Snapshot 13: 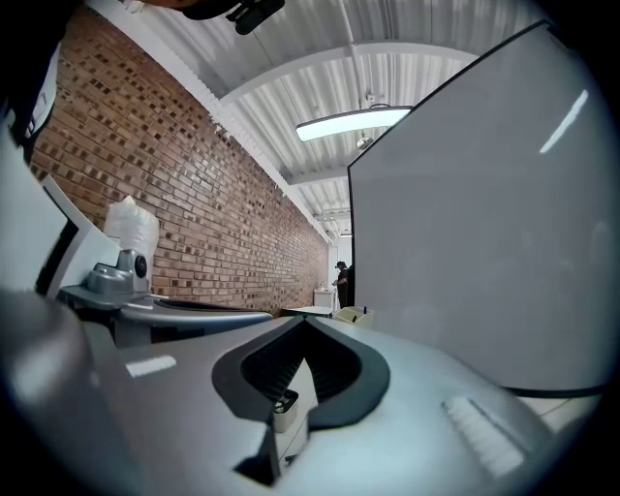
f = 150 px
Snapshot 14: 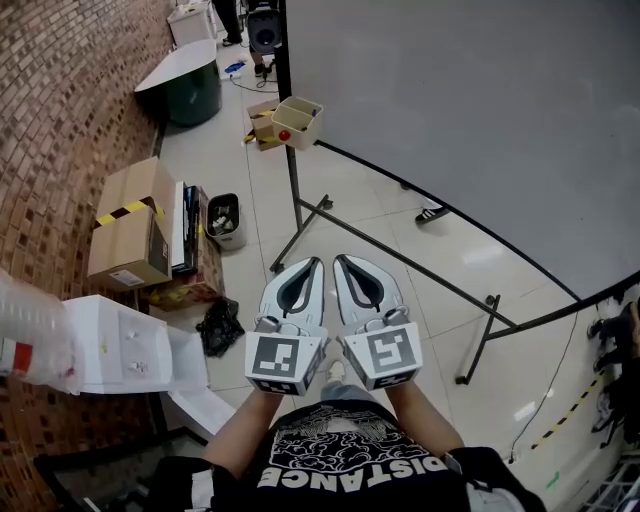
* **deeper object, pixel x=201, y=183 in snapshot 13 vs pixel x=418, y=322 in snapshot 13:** Pixel x=201, y=183 in snapshot 13
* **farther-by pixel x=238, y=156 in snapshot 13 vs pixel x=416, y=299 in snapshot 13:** 966 millimeters
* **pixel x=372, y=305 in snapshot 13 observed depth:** 510 millimeters
